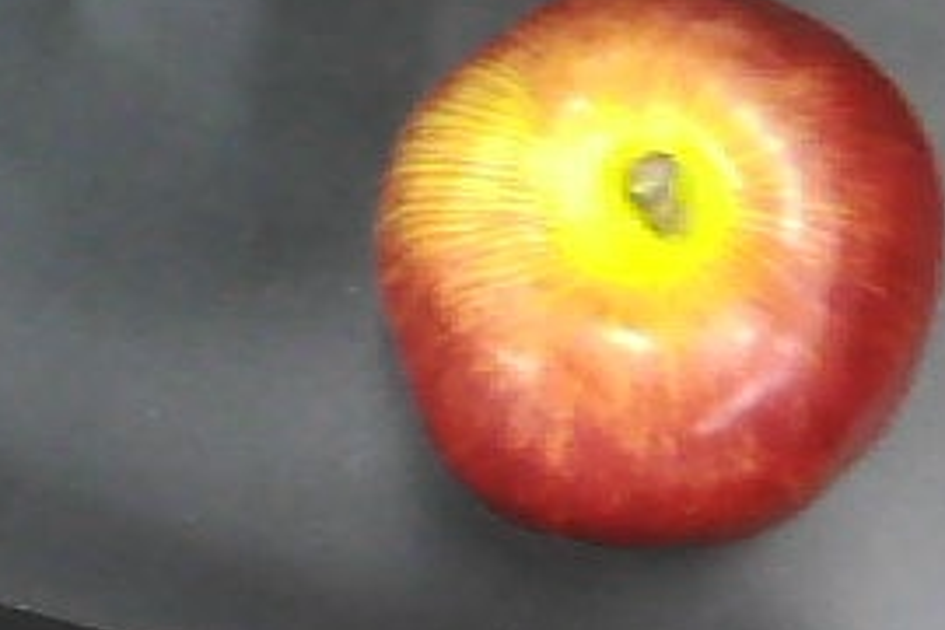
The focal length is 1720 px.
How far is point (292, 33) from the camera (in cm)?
30.1
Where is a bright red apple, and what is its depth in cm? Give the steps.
Location: (663, 215)
Opposite edges: (379, 257), (939, 257)
Apparent size = 939 − 379 = 560 px
Physical size ≈ 7.3 cm
Depth = focal length × physical size / apparent size = 1720 × 7.3 / 560 = 22.4 cm
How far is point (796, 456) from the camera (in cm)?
22.0
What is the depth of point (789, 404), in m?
0.21
